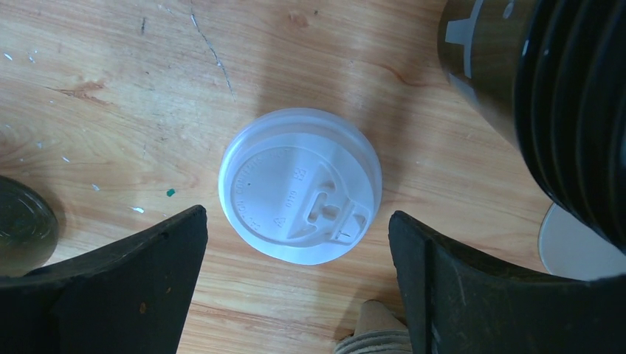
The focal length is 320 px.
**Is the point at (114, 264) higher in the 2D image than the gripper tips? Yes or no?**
No.

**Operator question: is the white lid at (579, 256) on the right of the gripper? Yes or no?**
yes

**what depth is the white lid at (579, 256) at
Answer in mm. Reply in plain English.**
Judging by eye, the white lid at (579, 256) is 166 mm from the camera.

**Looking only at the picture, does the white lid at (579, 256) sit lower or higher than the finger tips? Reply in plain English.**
The white lid at (579, 256) is lower in the picture.

